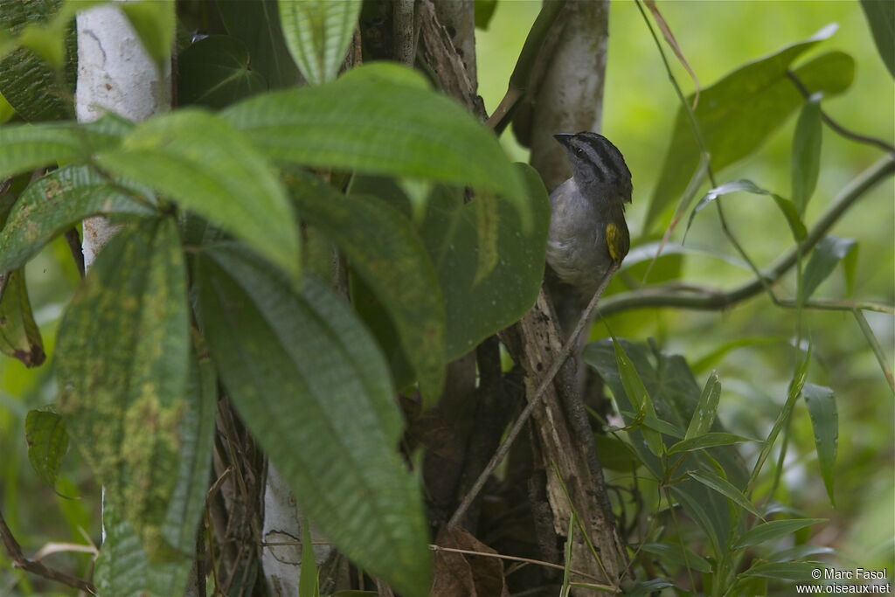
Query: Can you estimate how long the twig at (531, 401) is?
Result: roughly 16.0 centimetres
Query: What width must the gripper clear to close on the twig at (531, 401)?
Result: roughly 0.5 centimetres
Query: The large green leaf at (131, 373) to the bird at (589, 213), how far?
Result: roughly 33.7 centimetres
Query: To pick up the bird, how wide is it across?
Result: roughly 4.3 centimetres
